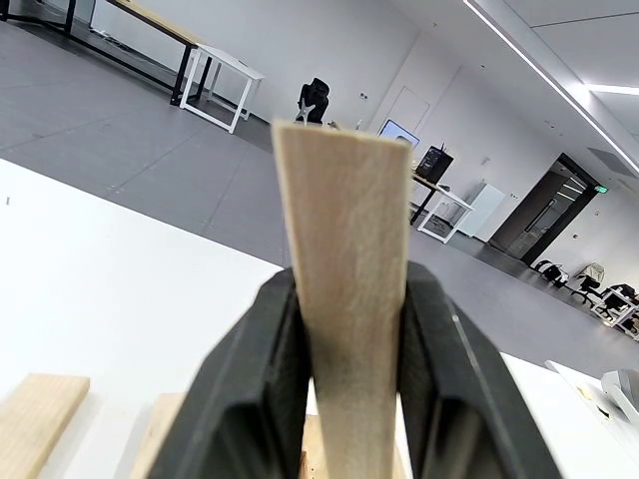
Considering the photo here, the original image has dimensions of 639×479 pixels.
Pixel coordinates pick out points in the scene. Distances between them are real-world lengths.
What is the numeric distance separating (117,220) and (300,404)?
1.532 ft

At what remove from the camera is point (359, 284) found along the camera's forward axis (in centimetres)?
6.5

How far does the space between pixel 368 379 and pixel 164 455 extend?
4.5cm

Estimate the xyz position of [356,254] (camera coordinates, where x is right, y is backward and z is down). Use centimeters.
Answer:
(0.6, -6.3, 0.0)

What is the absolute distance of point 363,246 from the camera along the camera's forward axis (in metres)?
0.06

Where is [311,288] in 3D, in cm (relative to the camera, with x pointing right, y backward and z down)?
(-0.4, -6.6, 0.7)

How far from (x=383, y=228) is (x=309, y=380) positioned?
0.05 meters

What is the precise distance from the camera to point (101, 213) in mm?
421

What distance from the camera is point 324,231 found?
62 millimetres

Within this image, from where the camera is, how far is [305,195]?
60 mm

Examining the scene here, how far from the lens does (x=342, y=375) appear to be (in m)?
0.07

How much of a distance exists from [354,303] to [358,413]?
0.111 ft

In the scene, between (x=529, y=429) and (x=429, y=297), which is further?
(x=429, y=297)

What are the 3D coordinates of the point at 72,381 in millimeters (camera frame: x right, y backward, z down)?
(-197, -230, 97)

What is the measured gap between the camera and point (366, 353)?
7.1cm

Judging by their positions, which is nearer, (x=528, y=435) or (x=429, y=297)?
(x=528, y=435)

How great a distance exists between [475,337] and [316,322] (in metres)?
0.03

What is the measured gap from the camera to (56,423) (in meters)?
0.20

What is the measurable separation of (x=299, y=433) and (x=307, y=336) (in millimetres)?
23

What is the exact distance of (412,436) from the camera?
0.214 ft
